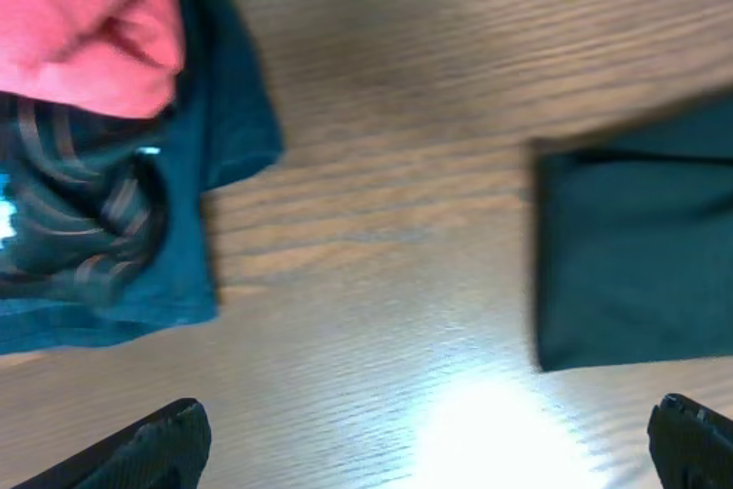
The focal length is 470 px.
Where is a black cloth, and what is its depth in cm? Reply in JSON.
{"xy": [713, 244], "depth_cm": 30.1}
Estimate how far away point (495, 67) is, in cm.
29.1
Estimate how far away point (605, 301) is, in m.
0.296
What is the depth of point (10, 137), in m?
0.188
